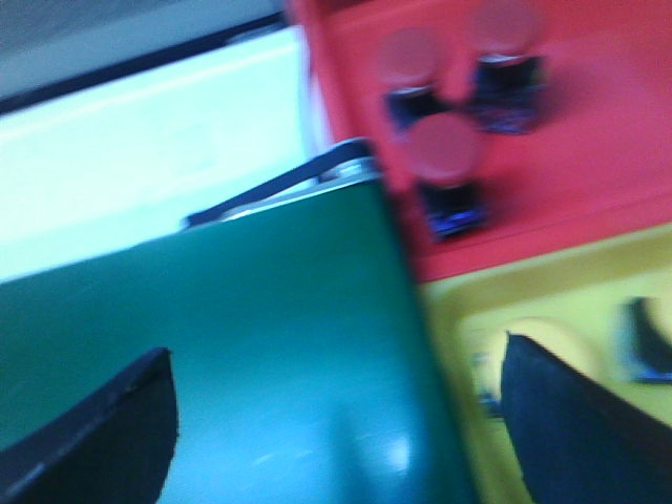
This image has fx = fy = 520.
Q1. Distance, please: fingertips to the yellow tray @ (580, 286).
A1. 7.8 in

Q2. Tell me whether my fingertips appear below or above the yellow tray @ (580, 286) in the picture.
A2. below

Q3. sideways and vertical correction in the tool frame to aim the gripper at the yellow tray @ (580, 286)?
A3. right 4.9 in, down 1.8 in

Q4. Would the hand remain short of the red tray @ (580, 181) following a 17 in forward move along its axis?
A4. no

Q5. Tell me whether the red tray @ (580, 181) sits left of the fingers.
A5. no

